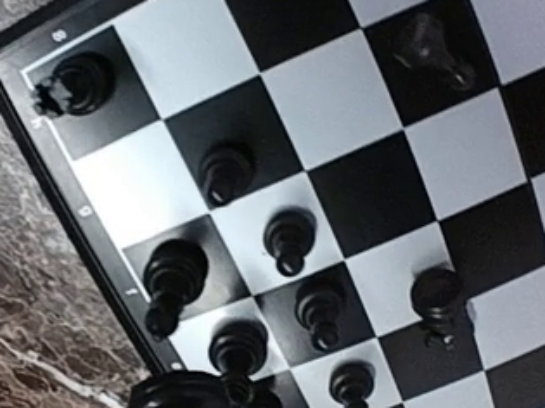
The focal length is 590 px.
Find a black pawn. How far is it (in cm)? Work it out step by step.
Location: (173, 277)
Opposite edges: (145, 277), (194, 299)
Apparent size = sqrt((194 - 145)**2 + (299 - 277)**2) = 54 px
Real size ~ 1.6 cm
Depth = focal length * real size / apparent size = 590 * 1.6 / 54 = 17.5 cm
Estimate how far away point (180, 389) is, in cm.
10.1
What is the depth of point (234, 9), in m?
0.160
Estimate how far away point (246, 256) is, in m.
0.184
